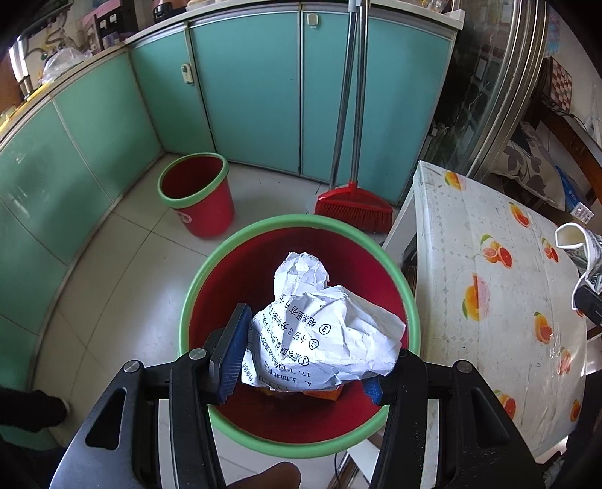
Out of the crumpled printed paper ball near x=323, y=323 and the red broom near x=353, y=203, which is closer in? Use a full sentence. Of the crumpled printed paper ball near x=323, y=323 and the red broom near x=353, y=203, the lower depth value goes to the crumpled printed paper ball.
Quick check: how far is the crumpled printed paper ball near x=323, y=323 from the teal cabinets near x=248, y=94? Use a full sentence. The Euclidean distance from the crumpled printed paper ball near x=323, y=323 to the teal cabinets near x=248, y=94 measures 33.6 in.
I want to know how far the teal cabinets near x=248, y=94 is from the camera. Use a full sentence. The depth of the teal cabinets near x=248, y=94 is 26.9 in.
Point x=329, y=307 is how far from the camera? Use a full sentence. The distance from the camera to point x=329, y=307 is 3.1 in.
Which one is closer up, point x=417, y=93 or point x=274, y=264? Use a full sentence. Out of point x=417, y=93 and point x=274, y=264, closest to the camera is point x=274, y=264.
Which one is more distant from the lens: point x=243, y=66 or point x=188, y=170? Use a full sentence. Depth comparison of point x=243, y=66 and point x=188, y=170: the farther is point x=188, y=170.
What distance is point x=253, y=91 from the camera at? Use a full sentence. The camera sees point x=253, y=91 at a depth of 26.4 in.
